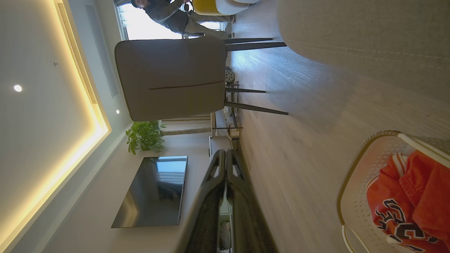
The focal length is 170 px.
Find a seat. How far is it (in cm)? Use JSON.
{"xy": [171, 69], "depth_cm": 83.2}
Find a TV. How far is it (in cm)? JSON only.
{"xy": [150, 207], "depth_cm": 214.9}
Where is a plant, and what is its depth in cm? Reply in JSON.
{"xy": [144, 134], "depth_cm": 333.0}
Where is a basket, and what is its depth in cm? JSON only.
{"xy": [389, 142], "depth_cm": 33.5}
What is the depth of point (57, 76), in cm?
241.7
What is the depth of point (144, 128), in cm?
329.6
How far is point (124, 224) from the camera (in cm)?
202.2
